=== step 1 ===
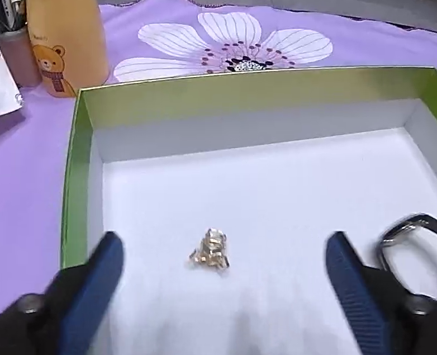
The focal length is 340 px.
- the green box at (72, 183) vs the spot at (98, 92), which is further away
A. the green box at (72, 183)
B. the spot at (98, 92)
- B.
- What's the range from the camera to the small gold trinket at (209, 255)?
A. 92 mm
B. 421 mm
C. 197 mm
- C.
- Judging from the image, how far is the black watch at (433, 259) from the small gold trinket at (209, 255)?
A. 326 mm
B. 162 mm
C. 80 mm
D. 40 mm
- B.
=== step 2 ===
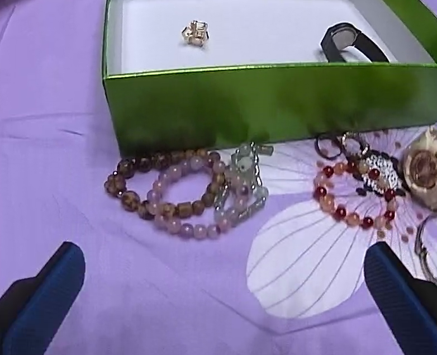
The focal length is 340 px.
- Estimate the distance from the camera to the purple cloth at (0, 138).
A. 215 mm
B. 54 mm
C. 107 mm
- A.
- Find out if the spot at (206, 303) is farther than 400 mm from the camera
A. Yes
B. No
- B.
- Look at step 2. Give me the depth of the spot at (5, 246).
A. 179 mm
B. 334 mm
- A.
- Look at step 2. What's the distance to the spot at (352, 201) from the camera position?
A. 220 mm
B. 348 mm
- A.
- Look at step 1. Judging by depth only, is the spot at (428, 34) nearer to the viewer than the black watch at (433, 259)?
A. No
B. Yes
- A.
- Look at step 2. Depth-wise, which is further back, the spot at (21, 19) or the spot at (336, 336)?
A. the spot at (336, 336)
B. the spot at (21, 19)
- B.
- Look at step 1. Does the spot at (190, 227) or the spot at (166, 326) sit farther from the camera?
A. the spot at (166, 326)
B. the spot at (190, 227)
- B.
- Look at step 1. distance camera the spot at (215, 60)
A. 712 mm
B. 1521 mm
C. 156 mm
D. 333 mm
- D.
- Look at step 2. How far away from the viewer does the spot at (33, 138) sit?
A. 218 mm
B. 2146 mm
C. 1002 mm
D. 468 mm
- A.
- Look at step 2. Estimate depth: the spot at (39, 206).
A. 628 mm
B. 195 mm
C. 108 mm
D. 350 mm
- B.
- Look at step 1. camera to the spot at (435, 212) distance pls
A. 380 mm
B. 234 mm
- B.
